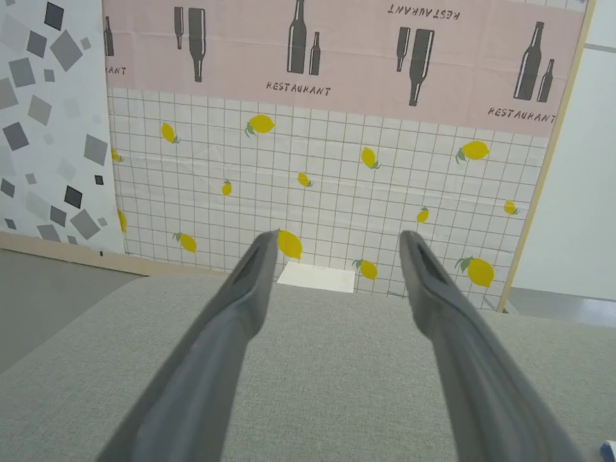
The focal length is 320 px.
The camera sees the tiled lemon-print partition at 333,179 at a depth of 35 inches.
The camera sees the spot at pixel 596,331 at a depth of 17 inches.
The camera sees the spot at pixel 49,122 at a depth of 38 inches.
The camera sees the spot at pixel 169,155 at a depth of 37 inches.
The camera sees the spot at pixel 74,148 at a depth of 39 inches.
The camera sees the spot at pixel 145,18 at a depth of 32 inches.
